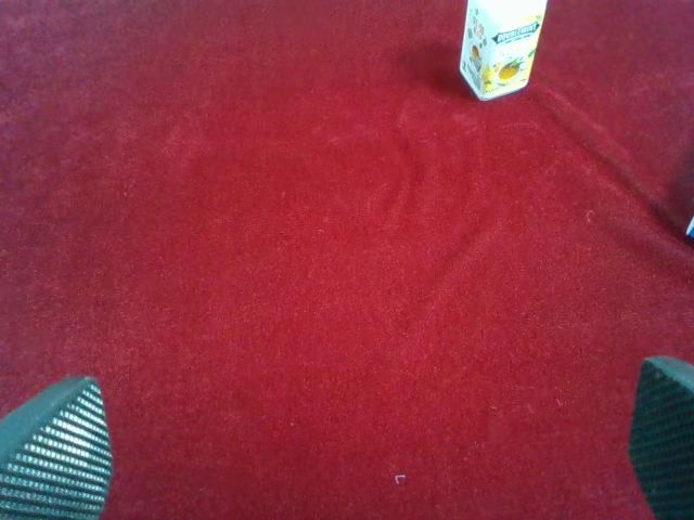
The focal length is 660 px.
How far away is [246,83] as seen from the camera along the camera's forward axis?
20.78 inches

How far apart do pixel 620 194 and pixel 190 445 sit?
0.326m

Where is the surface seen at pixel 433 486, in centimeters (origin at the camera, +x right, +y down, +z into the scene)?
(4.4, 12.0, 35.2)

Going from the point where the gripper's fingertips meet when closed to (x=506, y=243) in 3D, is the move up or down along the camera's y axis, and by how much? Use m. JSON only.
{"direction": "up", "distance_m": 0.040}

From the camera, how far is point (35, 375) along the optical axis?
0.392 metres

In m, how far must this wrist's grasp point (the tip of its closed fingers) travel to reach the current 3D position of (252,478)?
0.259

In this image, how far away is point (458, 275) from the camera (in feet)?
1.396

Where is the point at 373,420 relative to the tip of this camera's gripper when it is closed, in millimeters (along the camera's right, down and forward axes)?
(9, 62, 253)

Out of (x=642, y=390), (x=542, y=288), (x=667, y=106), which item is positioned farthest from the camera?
(x=667, y=106)

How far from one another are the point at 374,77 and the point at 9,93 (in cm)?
28.8

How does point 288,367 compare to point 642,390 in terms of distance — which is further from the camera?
point 288,367

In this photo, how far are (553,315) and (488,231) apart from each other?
7.2 centimetres

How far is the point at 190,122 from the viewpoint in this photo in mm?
504

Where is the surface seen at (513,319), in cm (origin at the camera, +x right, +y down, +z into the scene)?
(10.0, 3.5, 40.8)

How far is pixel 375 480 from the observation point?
355mm

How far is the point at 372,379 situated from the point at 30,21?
0.442m

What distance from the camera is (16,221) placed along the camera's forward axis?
455 millimetres

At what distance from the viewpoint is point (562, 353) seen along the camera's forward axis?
15.53 inches

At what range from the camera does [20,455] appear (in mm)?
90

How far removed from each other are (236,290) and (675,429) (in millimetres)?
339

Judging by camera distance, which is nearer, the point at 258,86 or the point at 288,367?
the point at 288,367

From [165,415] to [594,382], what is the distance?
9.69 inches

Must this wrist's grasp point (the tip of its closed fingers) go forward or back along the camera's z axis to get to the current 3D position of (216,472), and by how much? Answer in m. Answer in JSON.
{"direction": "forward", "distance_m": 0.238}

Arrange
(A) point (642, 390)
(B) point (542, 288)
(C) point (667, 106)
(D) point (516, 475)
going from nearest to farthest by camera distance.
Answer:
(A) point (642, 390)
(D) point (516, 475)
(B) point (542, 288)
(C) point (667, 106)

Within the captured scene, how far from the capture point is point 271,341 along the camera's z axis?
40.1cm

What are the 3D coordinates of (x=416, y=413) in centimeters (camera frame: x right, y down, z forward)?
(3.8, 8.6, 37.5)

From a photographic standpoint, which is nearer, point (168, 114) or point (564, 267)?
point (564, 267)
